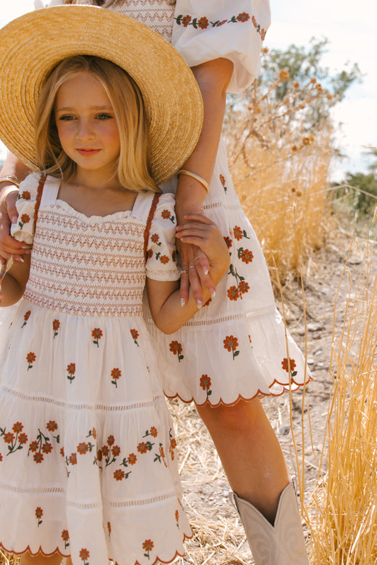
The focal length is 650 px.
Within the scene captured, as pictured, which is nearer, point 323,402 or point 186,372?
point 186,372

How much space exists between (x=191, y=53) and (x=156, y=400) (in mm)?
716

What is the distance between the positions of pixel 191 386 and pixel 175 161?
48 centimetres

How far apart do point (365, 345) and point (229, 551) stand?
843 millimetres

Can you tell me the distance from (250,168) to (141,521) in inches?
111

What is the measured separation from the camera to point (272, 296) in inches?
55.8

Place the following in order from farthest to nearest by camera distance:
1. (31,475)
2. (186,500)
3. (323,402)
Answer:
(323,402), (186,500), (31,475)

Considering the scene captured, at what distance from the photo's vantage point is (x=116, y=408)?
127cm

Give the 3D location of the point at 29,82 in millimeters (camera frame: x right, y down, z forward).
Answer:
(-344, -433, 1394)

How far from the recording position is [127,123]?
50.7 inches

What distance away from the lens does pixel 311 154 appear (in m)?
4.63

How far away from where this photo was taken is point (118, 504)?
126 cm

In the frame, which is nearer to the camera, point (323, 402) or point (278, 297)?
point (323, 402)

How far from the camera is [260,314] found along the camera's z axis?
139 centimetres

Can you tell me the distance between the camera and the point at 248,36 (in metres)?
1.33

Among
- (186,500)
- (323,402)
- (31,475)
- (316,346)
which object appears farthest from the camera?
(316,346)

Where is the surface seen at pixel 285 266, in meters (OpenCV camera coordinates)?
(0.62, -0.10, 4.08)

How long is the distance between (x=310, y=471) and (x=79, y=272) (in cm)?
149

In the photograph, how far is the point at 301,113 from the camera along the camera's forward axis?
4.66 metres

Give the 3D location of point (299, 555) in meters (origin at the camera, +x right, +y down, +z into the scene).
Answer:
(0.25, 0.60, 1.44)

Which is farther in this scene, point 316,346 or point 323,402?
point 316,346

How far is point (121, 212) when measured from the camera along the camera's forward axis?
129cm

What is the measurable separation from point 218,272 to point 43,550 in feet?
2.07
